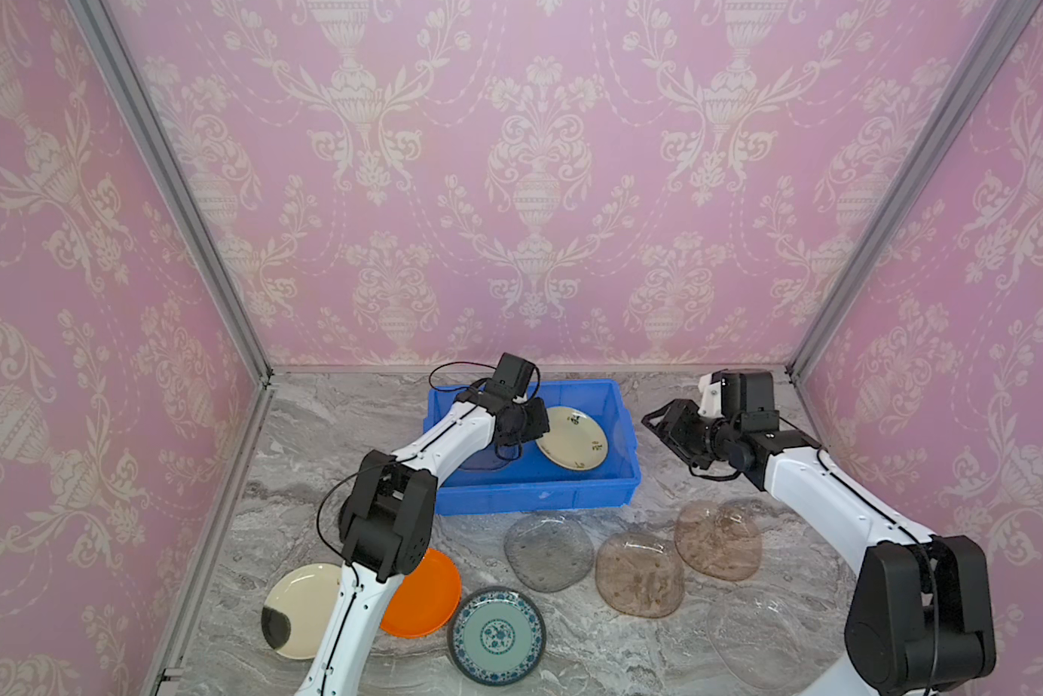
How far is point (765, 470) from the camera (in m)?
0.653
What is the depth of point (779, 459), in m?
0.632
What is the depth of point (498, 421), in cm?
81.5
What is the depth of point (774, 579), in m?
0.929
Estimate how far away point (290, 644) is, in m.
0.857
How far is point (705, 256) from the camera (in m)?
1.055
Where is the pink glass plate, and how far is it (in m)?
(714, 541), 0.976 m
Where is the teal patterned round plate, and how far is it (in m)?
(497, 636), 0.866 m
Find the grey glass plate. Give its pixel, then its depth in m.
(549, 552), 0.961 m
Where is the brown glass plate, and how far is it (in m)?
(640, 574), 0.936 m
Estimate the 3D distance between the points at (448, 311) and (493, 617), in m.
0.613
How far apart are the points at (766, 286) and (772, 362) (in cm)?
23.6
